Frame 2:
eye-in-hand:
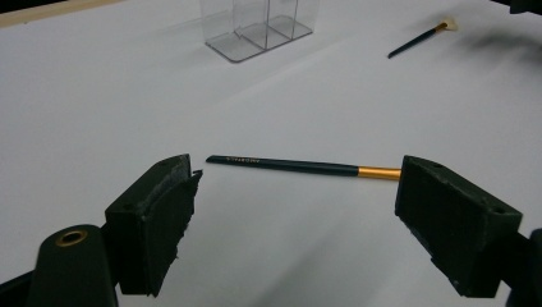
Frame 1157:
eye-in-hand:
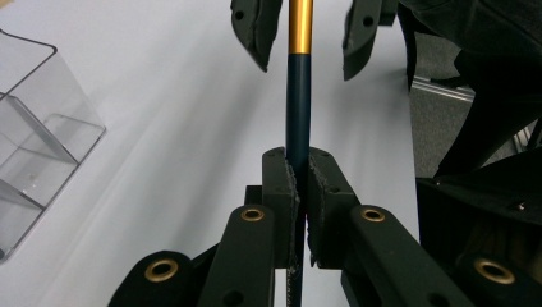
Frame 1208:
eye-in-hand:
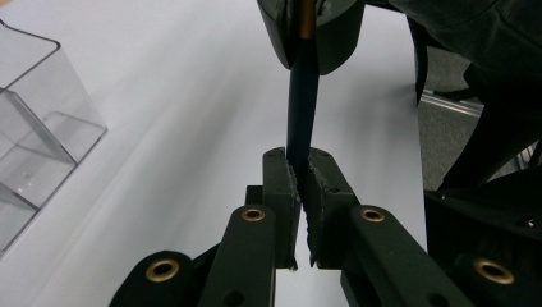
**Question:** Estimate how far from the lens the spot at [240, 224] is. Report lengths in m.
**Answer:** 0.067

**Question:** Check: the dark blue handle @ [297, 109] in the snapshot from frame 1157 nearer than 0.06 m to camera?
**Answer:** no

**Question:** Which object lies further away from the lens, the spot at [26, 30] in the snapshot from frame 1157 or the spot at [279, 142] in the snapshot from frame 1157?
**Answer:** spot at [26, 30] in the snapshot from frame 1157

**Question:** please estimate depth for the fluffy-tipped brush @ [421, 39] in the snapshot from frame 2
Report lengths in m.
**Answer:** 0.352

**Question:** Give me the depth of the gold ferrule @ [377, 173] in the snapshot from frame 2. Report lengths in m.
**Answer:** 0.204

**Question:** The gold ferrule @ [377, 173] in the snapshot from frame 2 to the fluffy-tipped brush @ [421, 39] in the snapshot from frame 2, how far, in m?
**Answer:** 0.246

